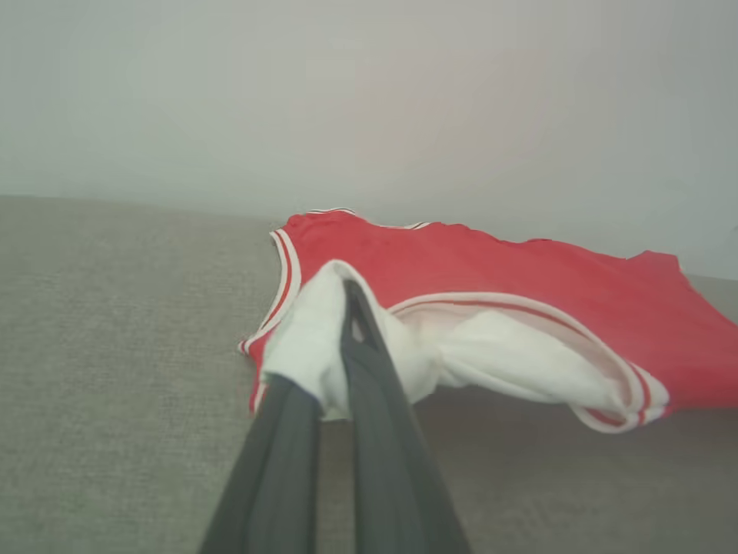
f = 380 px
Is the spot at pixel x=283, y=126 at less than 30 in from the camera?
Answer:
yes
how far away is the spot at pixel x=257, y=97 from the spot at pixel x=134, y=200
Roughly is fine.
Answer:
about 10 in
At what distance from the camera does the spot at pixel x=134, y=200 appear? Roughly is fine.
Answer:
about 21 in
In this image, which is closer: the spot at pixel x=257, y=97 or the spot at pixel x=76, y=201?
Answer:
the spot at pixel x=76, y=201
What is the Euclidean distance between the spot at pixel x=116, y=127 and the spot at pixel x=704, y=118? Roughly is fine.
Answer:
about 31 in
I need to know if the spot at pixel x=636, y=222 is closer than 60 in to the camera.
Answer:
yes
